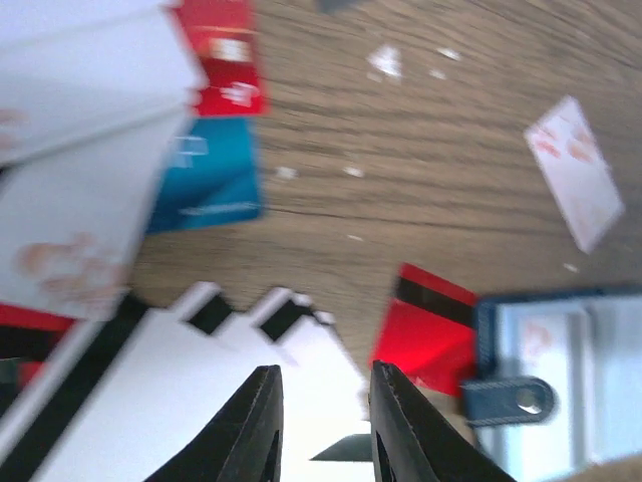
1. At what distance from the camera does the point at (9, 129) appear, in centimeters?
12.6 cm
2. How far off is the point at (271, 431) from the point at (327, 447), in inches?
4.2 in
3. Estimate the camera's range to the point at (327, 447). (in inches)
6.7 in
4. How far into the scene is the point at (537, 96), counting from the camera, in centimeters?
23.5 cm
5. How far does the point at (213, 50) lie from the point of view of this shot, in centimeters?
15.7 cm
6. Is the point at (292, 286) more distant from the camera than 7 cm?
Yes
